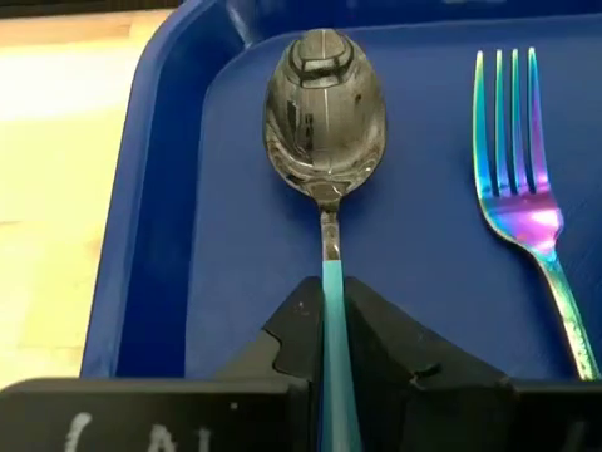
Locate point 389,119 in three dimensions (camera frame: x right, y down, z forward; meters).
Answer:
(0.033, -0.040, 0.156)

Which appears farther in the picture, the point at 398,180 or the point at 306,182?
the point at 398,180

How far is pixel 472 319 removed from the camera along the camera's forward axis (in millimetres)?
124

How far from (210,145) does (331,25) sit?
7.6 cm

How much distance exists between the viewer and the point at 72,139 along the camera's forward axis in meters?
0.15

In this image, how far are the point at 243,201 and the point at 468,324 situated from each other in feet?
0.27

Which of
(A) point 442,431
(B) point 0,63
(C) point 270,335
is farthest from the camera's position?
(B) point 0,63

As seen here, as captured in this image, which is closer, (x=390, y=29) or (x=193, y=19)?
(x=193, y=19)

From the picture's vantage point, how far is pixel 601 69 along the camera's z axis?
0.541 ft

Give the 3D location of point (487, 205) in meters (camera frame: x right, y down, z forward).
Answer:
(0.062, -0.007, 0.136)

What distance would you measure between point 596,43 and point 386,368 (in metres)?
0.18

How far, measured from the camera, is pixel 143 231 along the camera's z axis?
0.12m

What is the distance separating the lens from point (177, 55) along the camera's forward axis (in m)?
0.15

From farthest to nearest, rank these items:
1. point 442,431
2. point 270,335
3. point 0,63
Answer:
point 0,63
point 270,335
point 442,431

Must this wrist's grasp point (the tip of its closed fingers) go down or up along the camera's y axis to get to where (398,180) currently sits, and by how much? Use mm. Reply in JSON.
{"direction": "up", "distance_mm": 36}

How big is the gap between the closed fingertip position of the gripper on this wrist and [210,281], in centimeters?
4.1

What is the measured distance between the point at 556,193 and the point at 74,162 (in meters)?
0.17

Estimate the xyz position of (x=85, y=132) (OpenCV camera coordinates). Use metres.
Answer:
(-0.083, -0.036, 0.155)

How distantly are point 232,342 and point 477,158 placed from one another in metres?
0.10

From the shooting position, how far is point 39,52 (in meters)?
0.17

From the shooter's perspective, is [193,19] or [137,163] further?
[193,19]

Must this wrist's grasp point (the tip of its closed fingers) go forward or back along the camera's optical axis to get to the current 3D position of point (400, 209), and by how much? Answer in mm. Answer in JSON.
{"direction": "forward", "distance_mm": 30}

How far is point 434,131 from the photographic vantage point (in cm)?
15.3

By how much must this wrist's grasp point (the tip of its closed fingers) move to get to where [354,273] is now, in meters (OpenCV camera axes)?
(0.010, -0.005, 0.021)

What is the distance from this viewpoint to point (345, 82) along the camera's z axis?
0.397 feet

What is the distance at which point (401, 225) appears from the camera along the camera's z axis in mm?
137

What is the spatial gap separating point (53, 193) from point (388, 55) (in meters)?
0.14
